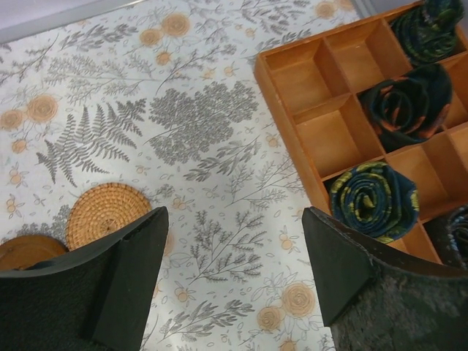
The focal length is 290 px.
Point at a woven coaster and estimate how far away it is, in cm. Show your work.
Pixel: (110, 206)
Endpoints: (66, 228), (139, 192)
Size in pixels = sqrt((139 - 66)^2 + (228 - 192)^2) = 81 px
Real size ≈ 9.6 cm
Depth = focal length * real size / size in pixels = 290 * 9.6 / 81 = 34.4 cm
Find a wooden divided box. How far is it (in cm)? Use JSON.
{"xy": [312, 78], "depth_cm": 39.2}
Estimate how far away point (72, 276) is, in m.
0.07
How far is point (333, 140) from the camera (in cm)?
37.5
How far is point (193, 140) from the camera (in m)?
0.37
